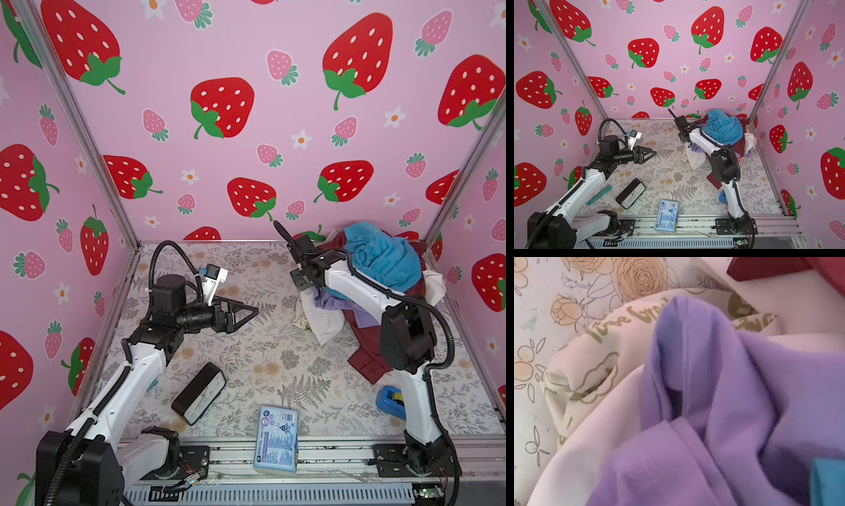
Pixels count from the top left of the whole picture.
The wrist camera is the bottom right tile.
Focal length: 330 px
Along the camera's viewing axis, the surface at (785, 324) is 7.5 in out.
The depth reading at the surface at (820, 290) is 7.0 in.
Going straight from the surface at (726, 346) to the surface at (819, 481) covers 1.9 in.
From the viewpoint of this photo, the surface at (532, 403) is 7.2 in away.
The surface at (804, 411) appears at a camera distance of 4.1 in.
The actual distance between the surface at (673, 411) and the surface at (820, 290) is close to 3.7 in.
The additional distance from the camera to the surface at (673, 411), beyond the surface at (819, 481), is 1.8 in.
